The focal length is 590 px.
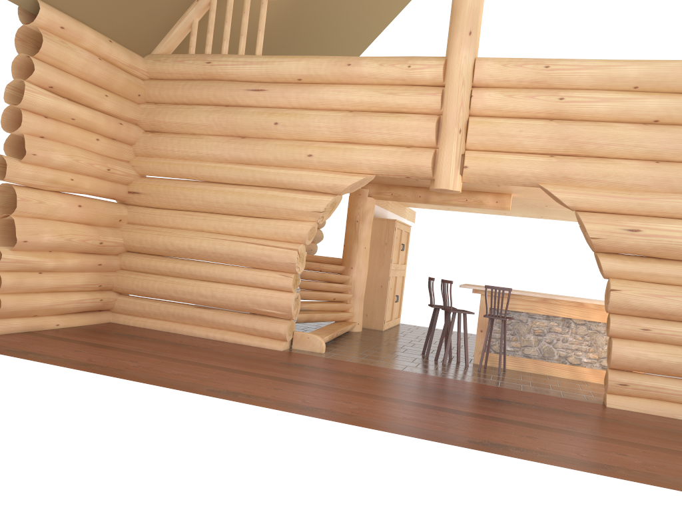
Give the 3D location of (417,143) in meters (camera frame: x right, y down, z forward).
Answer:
(1.10, -1.62, 8.46)

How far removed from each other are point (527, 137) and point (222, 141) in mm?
4578

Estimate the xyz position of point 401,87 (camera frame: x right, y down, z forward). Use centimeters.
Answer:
(89, -245, 860)

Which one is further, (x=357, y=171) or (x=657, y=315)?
(x=357, y=171)

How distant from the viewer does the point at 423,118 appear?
330 inches

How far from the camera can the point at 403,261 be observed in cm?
1412

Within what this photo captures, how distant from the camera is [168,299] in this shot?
9.54 meters

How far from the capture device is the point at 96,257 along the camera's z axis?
9246 mm

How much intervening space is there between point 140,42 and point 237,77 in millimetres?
1686

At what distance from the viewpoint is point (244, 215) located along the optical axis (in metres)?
9.32

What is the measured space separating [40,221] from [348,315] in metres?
5.83

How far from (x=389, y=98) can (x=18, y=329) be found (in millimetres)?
6040

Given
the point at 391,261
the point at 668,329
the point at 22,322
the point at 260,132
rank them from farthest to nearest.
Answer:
the point at 391,261 → the point at 260,132 → the point at 22,322 → the point at 668,329

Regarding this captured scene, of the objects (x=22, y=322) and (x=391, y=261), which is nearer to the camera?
(x=22, y=322)

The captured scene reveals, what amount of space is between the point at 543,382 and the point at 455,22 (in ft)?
17.4

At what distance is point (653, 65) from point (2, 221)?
8.76 metres

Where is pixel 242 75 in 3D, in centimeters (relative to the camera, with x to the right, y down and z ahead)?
(-155, -284, 930)

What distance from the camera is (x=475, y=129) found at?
8.14 metres

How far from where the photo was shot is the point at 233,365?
7.41 meters

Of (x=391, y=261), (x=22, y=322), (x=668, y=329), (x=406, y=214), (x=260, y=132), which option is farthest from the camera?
(x=406, y=214)

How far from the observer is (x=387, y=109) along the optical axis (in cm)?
866

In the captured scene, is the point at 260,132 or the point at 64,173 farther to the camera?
the point at 260,132

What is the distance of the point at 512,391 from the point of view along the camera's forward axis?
7766 millimetres
